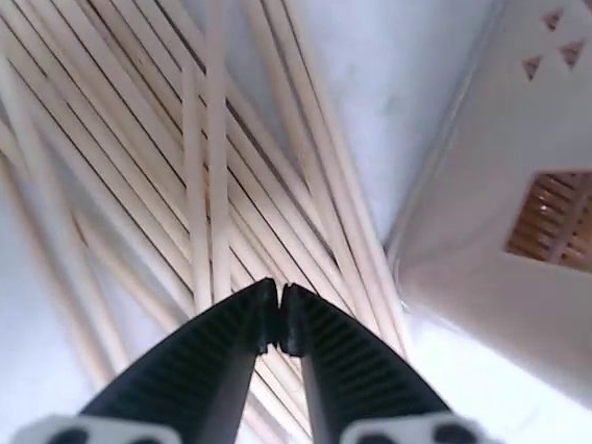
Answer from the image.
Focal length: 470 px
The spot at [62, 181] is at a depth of 14.7 centimetres.
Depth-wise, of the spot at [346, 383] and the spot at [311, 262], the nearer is the spot at [346, 383].
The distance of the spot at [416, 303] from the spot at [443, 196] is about 3.9 centimetres.
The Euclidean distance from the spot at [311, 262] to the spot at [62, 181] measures 8.5 centimetres.
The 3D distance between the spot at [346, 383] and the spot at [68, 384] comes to 10.7 centimetres.
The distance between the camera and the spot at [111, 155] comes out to 14.7 centimetres.
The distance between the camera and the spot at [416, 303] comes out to 16.5 centimetres.
